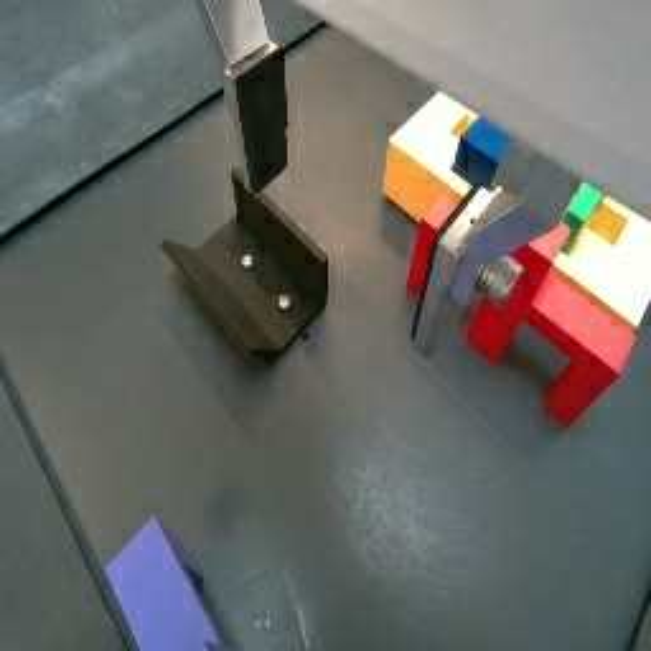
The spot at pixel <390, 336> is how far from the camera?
About 0.346 m.

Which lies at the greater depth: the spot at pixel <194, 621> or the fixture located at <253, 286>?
The fixture located at <253, 286>.

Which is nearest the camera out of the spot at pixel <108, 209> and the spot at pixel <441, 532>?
The spot at pixel <441, 532>.

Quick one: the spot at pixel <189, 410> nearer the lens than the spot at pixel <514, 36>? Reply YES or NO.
NO.

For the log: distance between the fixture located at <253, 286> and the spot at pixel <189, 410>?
About 0.099 m.

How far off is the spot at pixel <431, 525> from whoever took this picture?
About 0.279 m.

